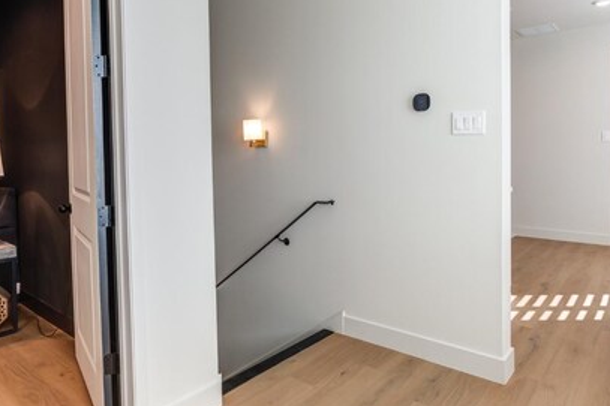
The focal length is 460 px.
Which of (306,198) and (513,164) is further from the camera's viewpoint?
(513,164)

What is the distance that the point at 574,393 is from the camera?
2.34m

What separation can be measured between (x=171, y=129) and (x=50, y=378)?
5.05 feet

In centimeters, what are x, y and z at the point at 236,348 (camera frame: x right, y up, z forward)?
(-55, -113, 372)

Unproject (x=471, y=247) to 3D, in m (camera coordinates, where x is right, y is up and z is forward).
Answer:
(0.85, -0.22, 2.47)

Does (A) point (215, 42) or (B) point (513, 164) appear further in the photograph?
(B) point (513, 164)

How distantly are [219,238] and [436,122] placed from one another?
2173mm

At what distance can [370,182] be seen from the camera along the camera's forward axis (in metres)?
2.81

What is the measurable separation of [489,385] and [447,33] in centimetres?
177

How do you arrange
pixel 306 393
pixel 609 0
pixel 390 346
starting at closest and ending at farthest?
pixel 306 393, pixel 390 346, pixel 609 0

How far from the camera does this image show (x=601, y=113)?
5.44m

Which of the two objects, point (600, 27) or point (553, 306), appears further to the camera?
point (600, 27)

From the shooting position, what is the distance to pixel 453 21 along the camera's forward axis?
236 centimetres

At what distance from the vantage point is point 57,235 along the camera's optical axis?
116 inches

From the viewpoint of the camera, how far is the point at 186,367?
1.99m

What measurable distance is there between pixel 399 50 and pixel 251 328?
7.72 feet

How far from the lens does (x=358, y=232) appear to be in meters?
2.90

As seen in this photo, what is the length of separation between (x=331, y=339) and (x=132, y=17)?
2129 mm

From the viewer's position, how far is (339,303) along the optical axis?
3.05 metres

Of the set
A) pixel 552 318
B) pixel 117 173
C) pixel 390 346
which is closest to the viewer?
pixel 117 173

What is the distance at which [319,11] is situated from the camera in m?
2.91

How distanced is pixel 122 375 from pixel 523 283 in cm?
347

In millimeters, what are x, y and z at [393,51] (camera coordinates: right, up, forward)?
(498, 866, 2608)
